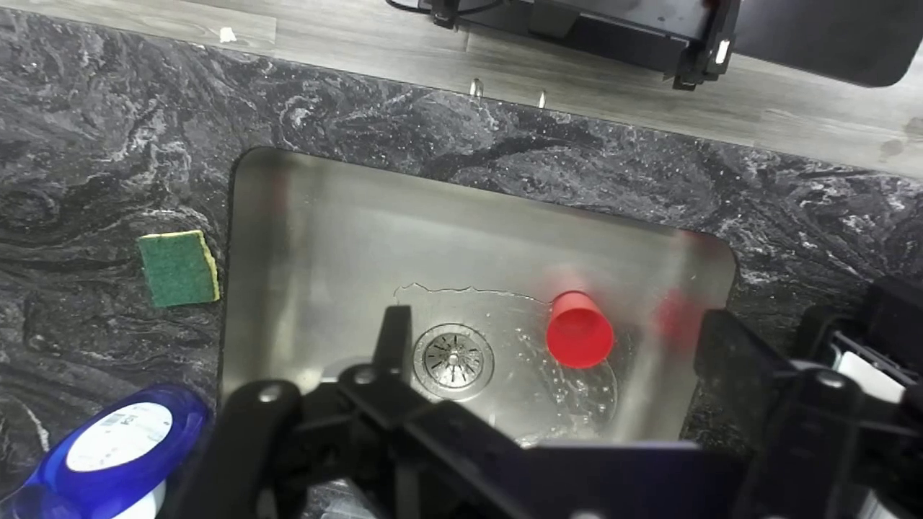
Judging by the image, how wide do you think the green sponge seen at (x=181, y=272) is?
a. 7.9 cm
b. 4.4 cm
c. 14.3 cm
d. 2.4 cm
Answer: a
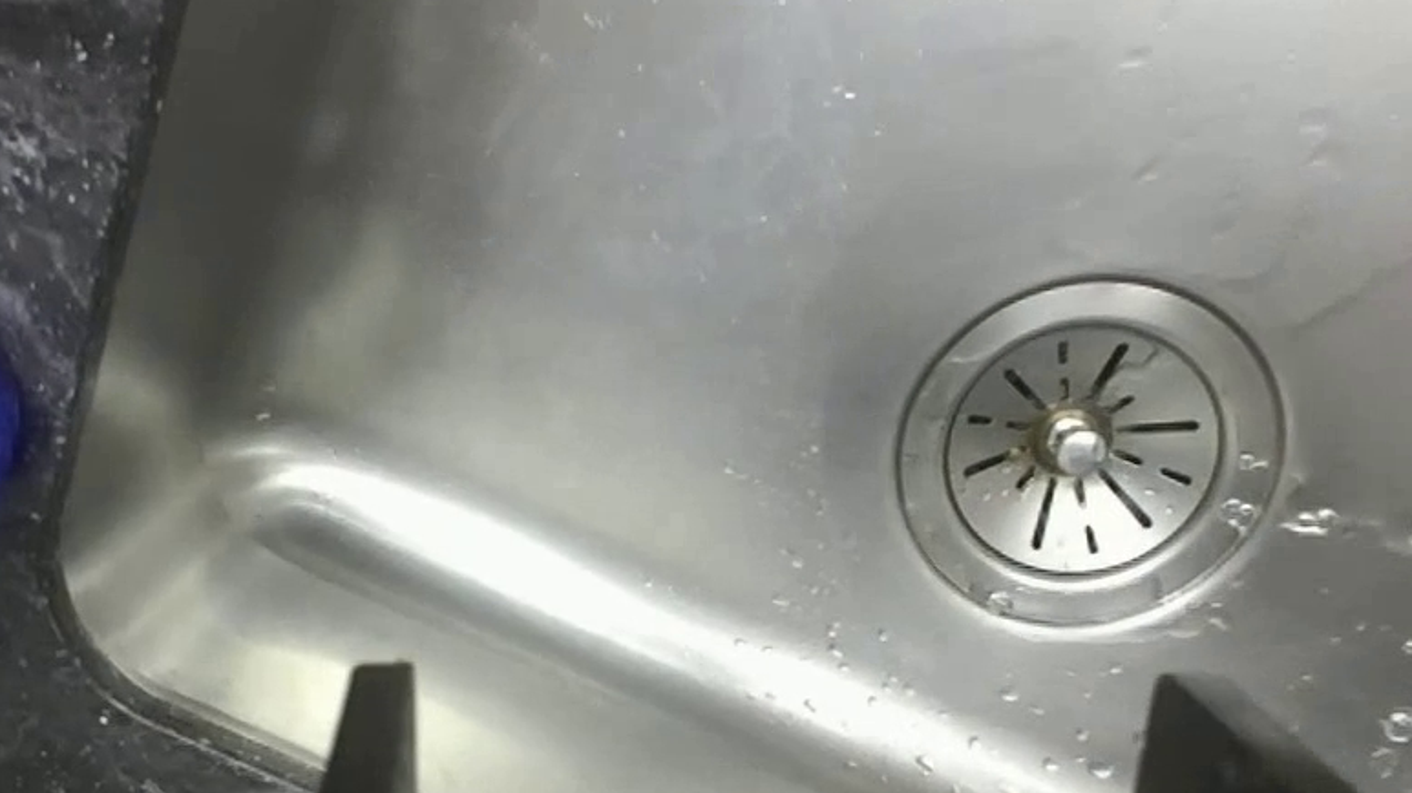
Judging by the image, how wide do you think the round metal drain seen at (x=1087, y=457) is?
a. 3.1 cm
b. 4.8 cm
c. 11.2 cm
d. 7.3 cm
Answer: c
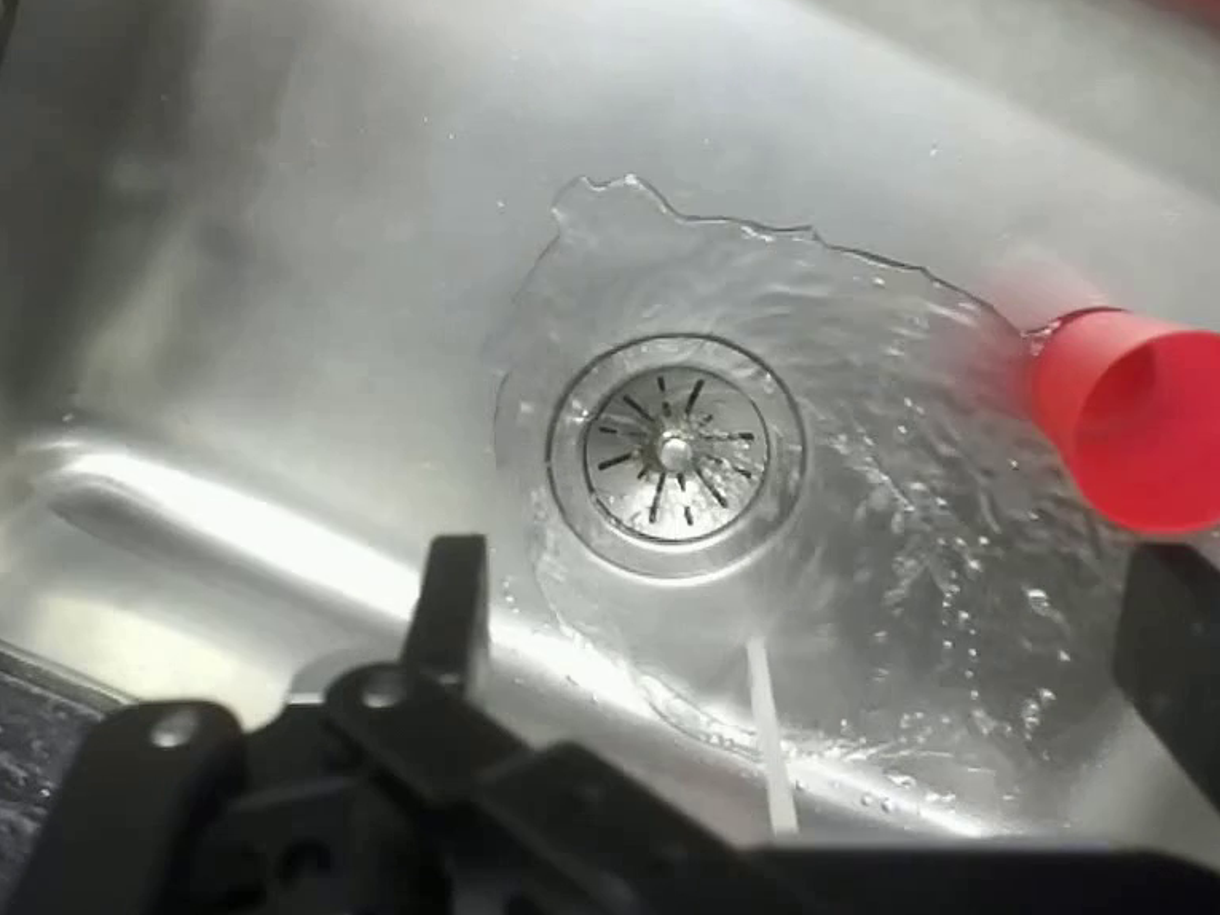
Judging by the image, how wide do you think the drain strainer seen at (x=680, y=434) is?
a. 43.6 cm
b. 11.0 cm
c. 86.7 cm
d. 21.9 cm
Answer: b
